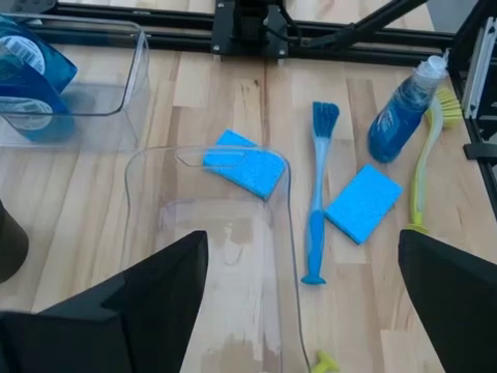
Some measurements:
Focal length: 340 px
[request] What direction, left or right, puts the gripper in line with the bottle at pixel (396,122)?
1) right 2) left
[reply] 1
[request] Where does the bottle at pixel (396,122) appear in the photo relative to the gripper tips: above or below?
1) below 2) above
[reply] 2
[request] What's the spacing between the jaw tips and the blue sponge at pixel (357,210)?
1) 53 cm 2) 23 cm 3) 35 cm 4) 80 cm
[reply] 3
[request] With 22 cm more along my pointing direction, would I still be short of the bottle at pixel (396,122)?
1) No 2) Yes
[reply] 2
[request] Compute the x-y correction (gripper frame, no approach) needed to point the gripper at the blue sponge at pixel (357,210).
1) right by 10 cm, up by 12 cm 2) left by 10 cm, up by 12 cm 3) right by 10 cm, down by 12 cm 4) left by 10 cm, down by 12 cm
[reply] 3
